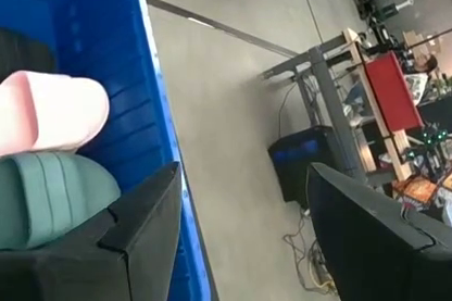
### What forward advance puts the fingertips level with the pink slide located at <39, 113>?
approximately 0.277 meters

### Before grasping the green slide located at <8, 203>, what lateral and vertical alignment move is needed?
0.224 meters to the left and 0.152 meters down

### left or right for the pink slide located at <39, 113>
left

